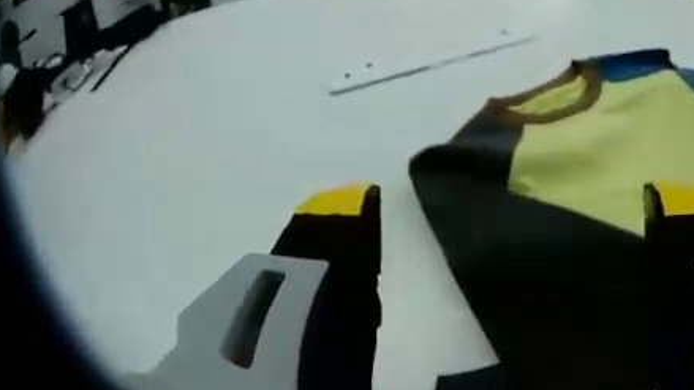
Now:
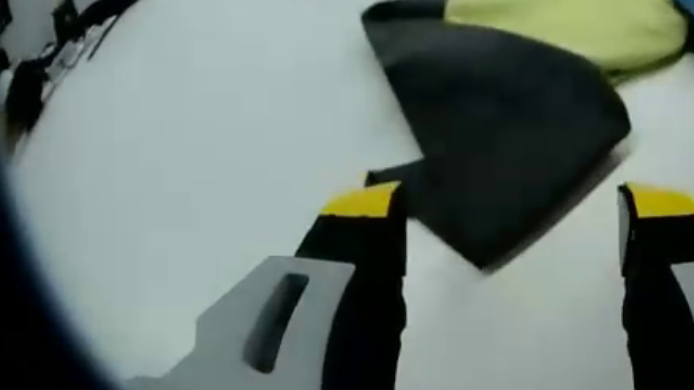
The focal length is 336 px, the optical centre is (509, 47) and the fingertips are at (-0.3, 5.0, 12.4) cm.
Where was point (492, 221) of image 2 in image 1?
out of view
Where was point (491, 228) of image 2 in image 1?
out of view
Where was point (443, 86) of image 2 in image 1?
[521, 291]
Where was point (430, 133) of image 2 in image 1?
[503, 337]
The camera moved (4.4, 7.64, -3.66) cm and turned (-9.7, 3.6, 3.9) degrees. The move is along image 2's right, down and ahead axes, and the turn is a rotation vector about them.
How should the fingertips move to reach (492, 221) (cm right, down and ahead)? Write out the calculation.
In image 1: out of view, so can't triangulate
Estimated depth ≈ 14.0 cm
Right of the camera ≈ -0.8 cm
Down from the camera ≈ 8.0 cm
From the fingertips = (right, down, depth) − fingertips = (-0.8, 8.0, 14.0) − (-0.3, 5.0, 12.4) = (-0.5, 3.0, 1.6) cm
Between the fingers? no
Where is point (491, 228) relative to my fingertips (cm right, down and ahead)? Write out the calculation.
In image 1: out of view, so can't triangulate
Estimated depth ≈ 13.8 cm
Right of the camera ≈ -0.8 cm
Down from the camera ≈ 8.3 cm
From the fingertips = (right, down, depth) − fingertips = (-0.8, 8.3, 13.8) − (-0.3, 5.0, 12.4) = (-0.5, 3.3, 1.4) cm
Between the fingers? no
